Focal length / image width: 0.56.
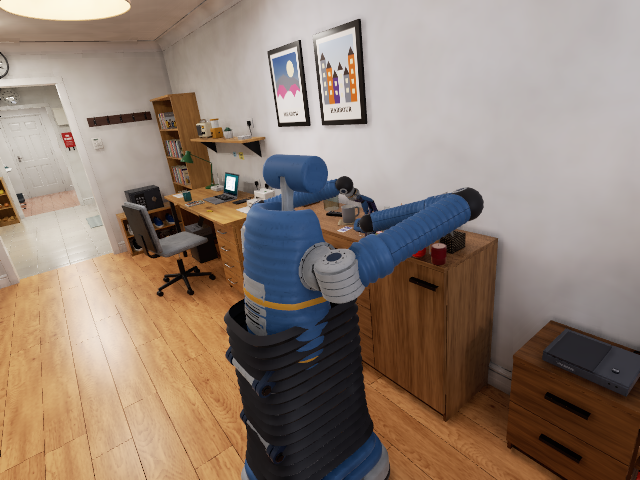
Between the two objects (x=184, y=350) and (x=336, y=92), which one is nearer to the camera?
(x=336, y=92)

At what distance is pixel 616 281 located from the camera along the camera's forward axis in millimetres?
1382

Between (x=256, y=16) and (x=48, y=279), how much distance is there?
3.645 meters

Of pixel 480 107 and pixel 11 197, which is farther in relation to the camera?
pixel 11 197

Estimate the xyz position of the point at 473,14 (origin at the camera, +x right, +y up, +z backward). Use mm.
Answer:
(629, 924, -1500)

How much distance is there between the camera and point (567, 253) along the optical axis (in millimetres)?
1490

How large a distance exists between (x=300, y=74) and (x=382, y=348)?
184.1 cm

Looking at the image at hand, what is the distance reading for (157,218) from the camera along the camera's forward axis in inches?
187.01

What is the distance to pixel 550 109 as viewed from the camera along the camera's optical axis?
4.539 ft

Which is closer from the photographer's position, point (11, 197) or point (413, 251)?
point (413, 251)

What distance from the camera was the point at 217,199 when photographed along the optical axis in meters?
3.561

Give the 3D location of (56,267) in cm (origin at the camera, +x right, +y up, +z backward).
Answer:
(-323.1, -33.7, -449.0)

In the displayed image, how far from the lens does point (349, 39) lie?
6.701 ft

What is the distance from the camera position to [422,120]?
1.846m

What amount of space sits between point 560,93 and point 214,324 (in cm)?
258.9

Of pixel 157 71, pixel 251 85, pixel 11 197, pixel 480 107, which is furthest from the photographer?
pixel 11 197

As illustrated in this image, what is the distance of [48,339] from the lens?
2.945 meters

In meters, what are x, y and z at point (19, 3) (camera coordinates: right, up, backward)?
(-1.014, 0.798, -1.235)

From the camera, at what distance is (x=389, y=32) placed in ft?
6.050

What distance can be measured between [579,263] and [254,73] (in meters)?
2.616

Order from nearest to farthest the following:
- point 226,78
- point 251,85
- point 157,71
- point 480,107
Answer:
point 480,107, point 251,85, point 226,78, point 157,71

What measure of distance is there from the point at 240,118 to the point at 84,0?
6.781 feet

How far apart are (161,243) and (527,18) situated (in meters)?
3.157
